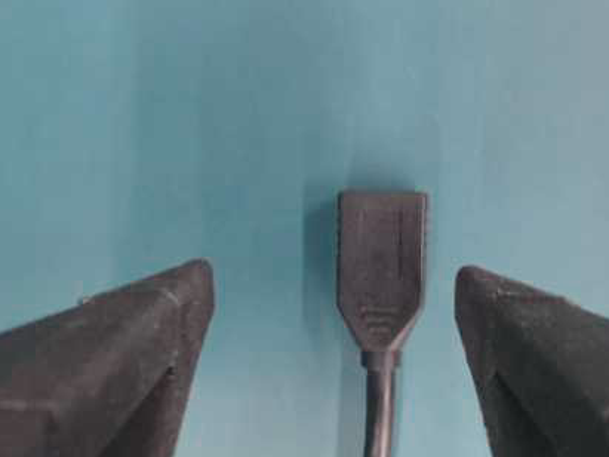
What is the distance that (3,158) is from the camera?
197 mm

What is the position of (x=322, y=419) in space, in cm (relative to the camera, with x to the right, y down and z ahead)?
(0.4, 4.0, 20.0)

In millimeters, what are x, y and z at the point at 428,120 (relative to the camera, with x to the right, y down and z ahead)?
(26, -22, 194)

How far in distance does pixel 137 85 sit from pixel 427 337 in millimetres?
80

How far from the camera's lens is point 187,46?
0.636 feet

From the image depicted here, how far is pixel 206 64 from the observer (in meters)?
0.194

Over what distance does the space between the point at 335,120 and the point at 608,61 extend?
0.057 m

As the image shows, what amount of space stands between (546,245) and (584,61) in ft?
0.126

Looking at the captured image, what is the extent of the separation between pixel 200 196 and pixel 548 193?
7.2 cm

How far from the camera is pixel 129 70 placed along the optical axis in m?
0.195

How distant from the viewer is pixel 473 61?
193 millimetres

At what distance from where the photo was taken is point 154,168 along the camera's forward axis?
0.644 feet

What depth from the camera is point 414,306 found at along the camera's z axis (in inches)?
7.41

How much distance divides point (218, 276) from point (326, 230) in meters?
0.025

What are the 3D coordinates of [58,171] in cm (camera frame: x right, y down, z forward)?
(-5.1, -1.2, 19.7)

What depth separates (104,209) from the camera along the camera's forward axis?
0.647 feet

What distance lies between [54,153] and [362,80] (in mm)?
66

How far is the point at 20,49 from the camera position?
0.195 metres
